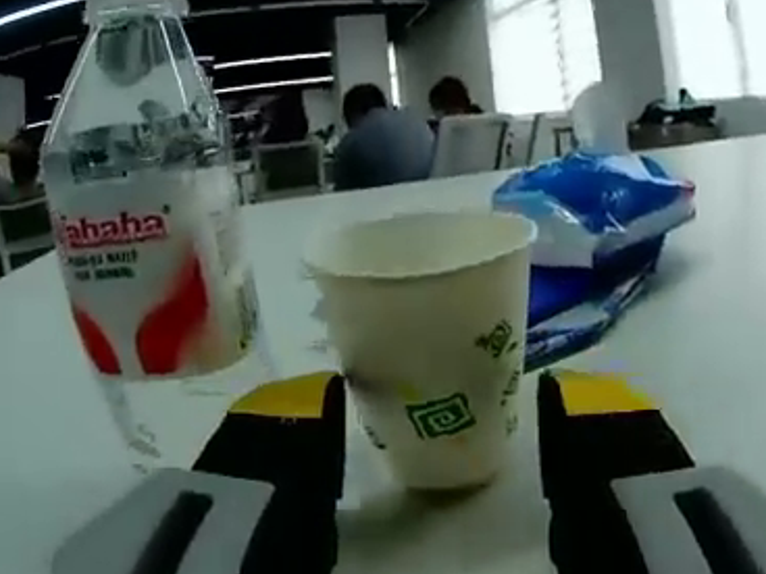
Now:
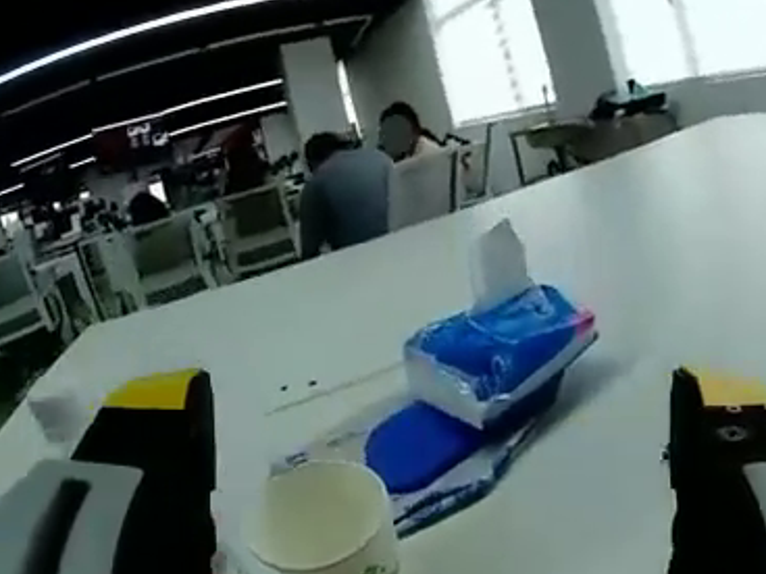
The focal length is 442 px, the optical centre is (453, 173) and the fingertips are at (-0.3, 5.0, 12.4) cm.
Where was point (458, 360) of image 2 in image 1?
[565, 193]
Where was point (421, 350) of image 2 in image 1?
[517, 191]
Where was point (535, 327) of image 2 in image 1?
[643, 175]
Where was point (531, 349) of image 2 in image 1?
[639, 190]
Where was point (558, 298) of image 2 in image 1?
[657, 166]
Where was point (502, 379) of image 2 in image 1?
[614, 215]
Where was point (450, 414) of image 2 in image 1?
[551, 265]
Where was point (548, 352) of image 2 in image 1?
[654, 202]
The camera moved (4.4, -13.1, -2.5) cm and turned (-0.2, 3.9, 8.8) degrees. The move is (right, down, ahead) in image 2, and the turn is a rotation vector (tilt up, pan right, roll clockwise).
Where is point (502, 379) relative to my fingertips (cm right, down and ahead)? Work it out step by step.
Same point in image 1: (614, 215)
Lens distortion: too large to triangulate
Estimated depth: about 28.1 cm
Right of the camera: about 3.4 cm
Down from the camera: about 14.3 cm
From the fingertips = (right, down, depth) - fingertips = (3.4, 14.3, 28.1) - (-0.3, 5.0, 12.4) = (3.7, 9.3, 15.7) cm
Would closing now pinch that exact spot? no
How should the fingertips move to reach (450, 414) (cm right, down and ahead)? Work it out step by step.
Same point in image 1: (551, 265)
Lens distortion: too large to triangulate
Estimated depth: about 30.5 cm
Right of the camera: about -0.2 cm
Down from the camera: about 18.7 cm
From the fingertips = (right, down, depth) - fingertips = (-0.2, 18.7, 30.5) - (-0.3, 5.0, 12.4) = (0.1, 13.7, 18.1) cm
Would closing now pinch that exact spot? no
